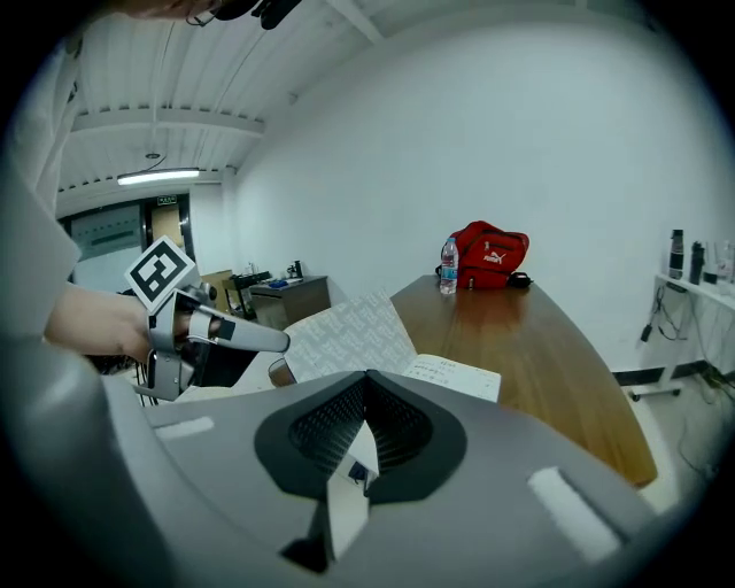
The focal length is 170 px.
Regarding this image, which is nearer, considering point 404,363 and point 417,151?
point 404,363

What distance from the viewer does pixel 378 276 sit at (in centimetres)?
124.6

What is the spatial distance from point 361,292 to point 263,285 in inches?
36.46

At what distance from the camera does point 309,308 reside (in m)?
1.441

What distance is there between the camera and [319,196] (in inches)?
53.39

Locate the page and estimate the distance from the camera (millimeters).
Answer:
[453,373], 239 millimeters

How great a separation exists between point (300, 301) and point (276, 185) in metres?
1.409

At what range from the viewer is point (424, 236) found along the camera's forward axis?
0.984 metres

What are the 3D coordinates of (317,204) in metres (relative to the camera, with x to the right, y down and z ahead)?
(-0.436, -0.744, 1.394)

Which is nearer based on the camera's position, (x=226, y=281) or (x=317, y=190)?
(x=317, y=190)

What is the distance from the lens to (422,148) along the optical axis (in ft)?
2.720

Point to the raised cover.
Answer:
[351, 334]

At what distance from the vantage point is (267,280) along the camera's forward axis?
79.02 inches

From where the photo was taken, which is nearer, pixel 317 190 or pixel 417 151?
pixel 417 151

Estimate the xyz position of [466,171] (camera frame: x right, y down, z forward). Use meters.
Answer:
(0.525, -0.630, 0.743)

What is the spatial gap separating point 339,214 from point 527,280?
1273 millimetres

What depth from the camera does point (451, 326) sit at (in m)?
0.398

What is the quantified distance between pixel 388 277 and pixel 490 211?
0.740 meters

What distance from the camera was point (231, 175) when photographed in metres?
2.346
